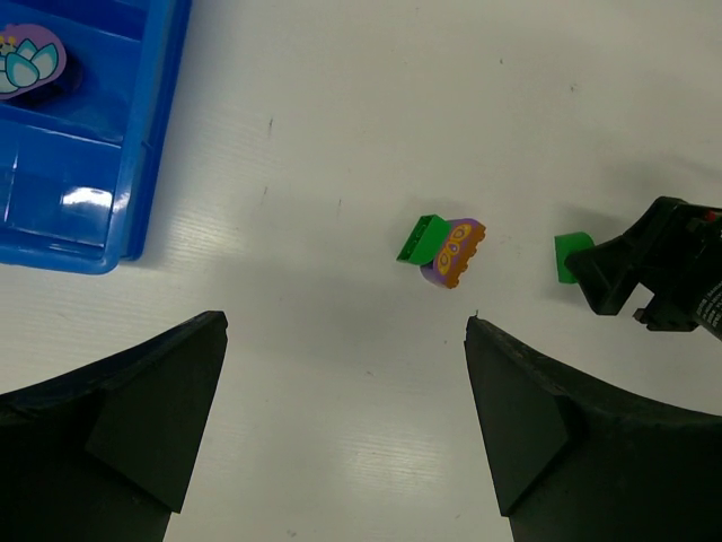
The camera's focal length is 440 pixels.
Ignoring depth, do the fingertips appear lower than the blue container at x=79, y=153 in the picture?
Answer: yes
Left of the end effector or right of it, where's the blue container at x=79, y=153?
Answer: left
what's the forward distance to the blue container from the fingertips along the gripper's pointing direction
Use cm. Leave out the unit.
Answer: 19.7
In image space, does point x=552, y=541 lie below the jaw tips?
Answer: yes
